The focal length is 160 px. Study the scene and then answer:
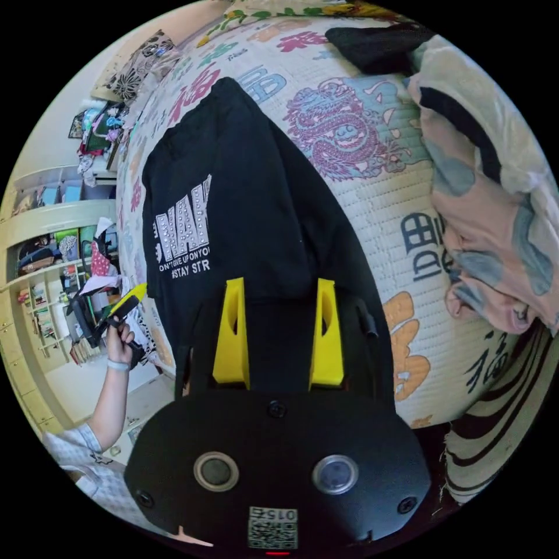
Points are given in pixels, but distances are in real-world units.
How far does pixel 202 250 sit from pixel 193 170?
0.133m

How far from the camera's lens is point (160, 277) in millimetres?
284

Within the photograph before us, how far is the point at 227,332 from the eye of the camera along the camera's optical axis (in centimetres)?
7.7

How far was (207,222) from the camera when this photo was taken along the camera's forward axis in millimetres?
201

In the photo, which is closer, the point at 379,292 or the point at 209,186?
the point at 379,292

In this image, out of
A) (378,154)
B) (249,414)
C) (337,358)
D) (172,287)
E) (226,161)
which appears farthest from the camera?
(172,287)

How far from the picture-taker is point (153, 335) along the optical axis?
0.496m

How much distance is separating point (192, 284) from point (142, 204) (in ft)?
1.122

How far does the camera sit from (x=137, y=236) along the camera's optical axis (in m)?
0.378

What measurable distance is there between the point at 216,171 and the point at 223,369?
0.219 m

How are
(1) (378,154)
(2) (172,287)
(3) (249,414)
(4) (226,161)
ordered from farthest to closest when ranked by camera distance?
1. (2) (172,287)
2. (4) (226,161)
3. (1) (378,154)
4. (3) (249,414)

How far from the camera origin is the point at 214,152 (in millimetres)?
173

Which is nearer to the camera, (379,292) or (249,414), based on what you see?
(249,414)

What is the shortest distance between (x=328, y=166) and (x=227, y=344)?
161 mm

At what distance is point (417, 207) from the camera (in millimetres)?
99

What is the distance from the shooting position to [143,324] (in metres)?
0.522

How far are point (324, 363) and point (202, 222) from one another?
0.736 ft

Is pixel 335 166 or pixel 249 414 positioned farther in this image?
pixel 335 166

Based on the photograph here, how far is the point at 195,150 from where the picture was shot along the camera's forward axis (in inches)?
7.49

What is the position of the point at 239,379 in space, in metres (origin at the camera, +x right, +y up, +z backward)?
(-0.017, -0.039, -0.059)

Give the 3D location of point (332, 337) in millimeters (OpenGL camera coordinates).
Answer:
(25, -26, -75)

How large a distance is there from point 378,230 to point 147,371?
3.253m

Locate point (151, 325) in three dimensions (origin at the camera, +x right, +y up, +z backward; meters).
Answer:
(-0.466, -0.147, -0.472)
